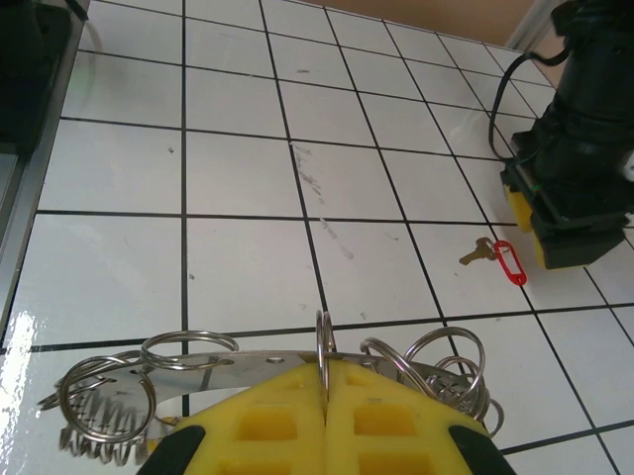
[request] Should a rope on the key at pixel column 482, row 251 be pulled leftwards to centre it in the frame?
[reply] yes
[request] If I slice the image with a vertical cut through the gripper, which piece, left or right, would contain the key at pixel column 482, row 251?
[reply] right
